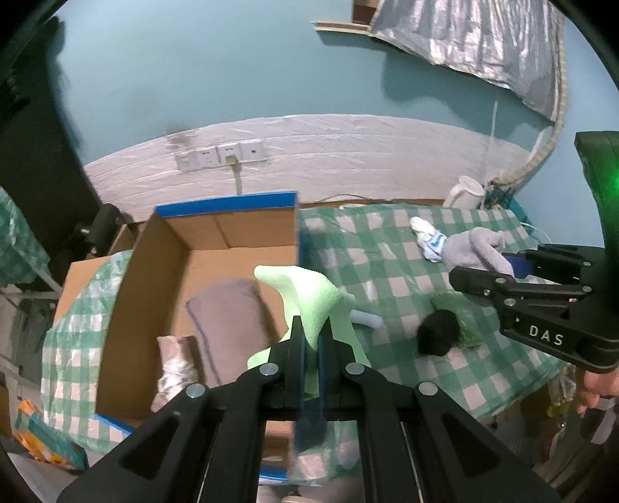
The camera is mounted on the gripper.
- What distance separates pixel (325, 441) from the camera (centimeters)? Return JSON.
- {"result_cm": 22.0}
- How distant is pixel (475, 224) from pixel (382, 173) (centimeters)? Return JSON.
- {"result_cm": 52.2}
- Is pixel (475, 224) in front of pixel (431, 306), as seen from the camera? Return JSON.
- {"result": false}
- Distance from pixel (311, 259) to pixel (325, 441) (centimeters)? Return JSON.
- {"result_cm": 26.2}
